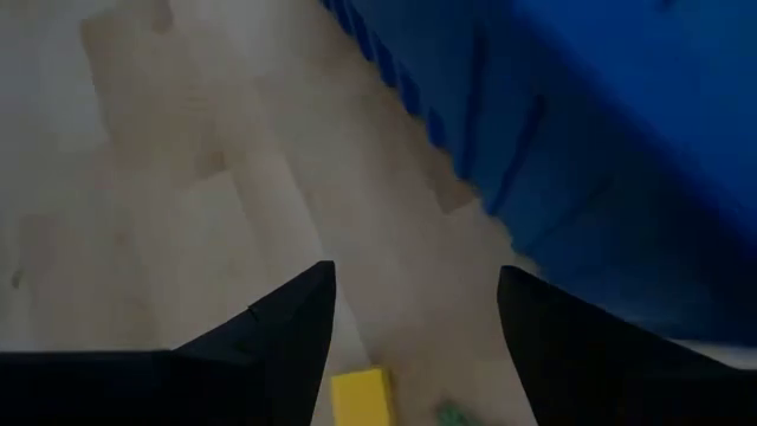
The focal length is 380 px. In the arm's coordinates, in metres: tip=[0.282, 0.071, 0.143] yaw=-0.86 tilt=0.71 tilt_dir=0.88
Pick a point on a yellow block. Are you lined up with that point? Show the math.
Yellow block: at (361, 394)
Going straight down, the gripper lands at: (431, 317)
Error right in the image ≈ -0.039 m
Error up in the image ≈ -0.043 m
Image right, in the arm's axes = (cos(yaw), sin(yaw)) = (cos(-0.86), sin(-0.86)) = (0.652, -0.758)
Image up, in the arm's axes = (-sin(yaw), cos(yaw)) = (0.758, 0.652)
Move = error right × image right + error up × image up = -0.039 × (0.652, -0.758) + (-0.043) × (0.758, 0.652) = (-0.058, 0.002) m
Target = tip + move = (0.282, 0.071) + (-0.058, 0.002) = (0.224, 0.073) m
Length of the move = √((-0.058)² + 0.002²) = 0.058 m
Lined up (within 0.02 m)? 0.058 ≥ 0.02, so no
